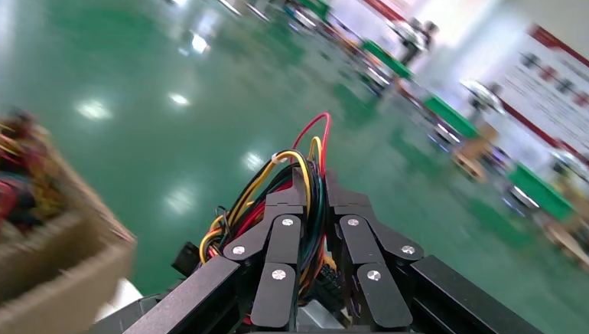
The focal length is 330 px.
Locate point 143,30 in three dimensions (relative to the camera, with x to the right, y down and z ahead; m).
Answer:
(-1.182, -1.067, 2.611)

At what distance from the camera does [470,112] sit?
5430 mm

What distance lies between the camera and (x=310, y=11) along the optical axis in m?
5.361

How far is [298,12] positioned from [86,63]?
4.065m

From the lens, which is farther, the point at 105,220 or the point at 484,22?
the point at 484,22

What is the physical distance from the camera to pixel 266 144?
2.378m

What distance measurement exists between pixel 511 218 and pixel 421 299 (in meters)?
4.769

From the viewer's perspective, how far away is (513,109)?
5.242 meters

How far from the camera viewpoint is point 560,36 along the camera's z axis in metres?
4.838

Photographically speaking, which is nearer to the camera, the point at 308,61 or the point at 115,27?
the point at 115,27

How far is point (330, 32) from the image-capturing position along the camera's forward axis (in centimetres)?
545.4

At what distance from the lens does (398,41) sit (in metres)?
5.449

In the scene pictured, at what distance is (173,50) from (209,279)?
9.447ft

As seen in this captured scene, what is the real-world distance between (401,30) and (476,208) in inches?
124.01

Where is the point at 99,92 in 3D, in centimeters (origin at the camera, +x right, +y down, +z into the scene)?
(-109.0, -41.5, 185.2)

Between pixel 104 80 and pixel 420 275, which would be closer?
pixel 420 275

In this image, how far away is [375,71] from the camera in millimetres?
5364

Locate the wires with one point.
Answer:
(315, 200)
